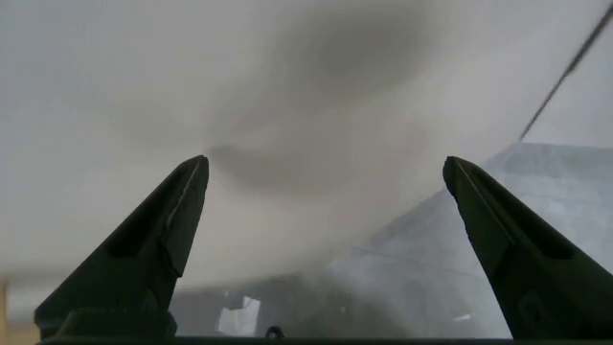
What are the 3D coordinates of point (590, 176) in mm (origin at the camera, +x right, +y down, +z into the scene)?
(479, 8, 523)

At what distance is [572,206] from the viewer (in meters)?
0.523

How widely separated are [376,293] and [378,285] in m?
0.017

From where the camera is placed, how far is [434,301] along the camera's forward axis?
57.1cm

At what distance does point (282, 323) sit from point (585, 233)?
592 millimetres

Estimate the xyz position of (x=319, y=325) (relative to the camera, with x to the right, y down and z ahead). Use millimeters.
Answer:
(29, 320, 652)

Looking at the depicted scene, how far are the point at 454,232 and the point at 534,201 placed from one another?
14.3 centimetres

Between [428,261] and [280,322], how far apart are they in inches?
13.74

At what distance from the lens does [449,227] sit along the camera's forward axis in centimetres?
58.9

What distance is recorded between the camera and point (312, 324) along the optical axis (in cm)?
65.8

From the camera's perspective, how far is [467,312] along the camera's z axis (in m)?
0.544

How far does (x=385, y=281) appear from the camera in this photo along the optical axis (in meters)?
0.615

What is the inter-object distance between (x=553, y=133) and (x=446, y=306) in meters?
0.333

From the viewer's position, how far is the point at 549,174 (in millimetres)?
544

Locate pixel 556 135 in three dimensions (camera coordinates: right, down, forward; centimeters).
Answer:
(35.1, -5.1, 43.6)

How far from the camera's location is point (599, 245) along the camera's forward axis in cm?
50.1

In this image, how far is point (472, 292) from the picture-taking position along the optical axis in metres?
0.549
